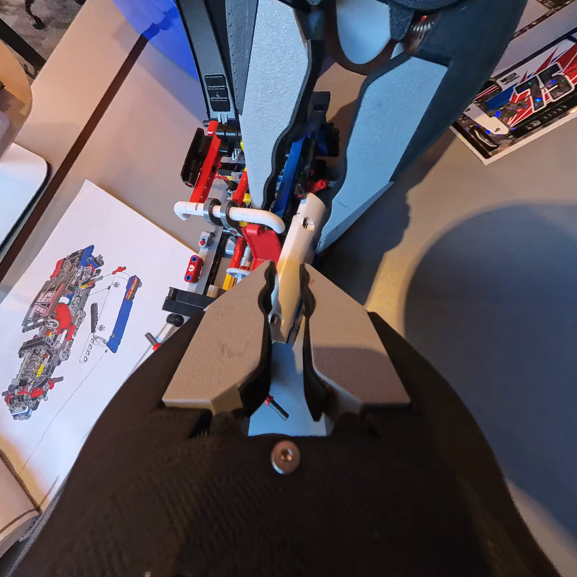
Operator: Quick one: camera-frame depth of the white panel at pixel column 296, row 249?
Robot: Approx. 5.9 in.
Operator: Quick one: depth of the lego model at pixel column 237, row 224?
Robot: Approx. 6.1 in.
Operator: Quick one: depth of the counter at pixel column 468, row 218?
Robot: Approx. 6.9 in.
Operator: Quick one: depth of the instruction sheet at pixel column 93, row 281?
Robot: Approx. 9.5 in.
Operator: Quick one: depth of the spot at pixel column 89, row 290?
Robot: Approx. 9.4 in.
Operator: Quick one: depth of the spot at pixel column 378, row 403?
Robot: Approx. 2.5 in.
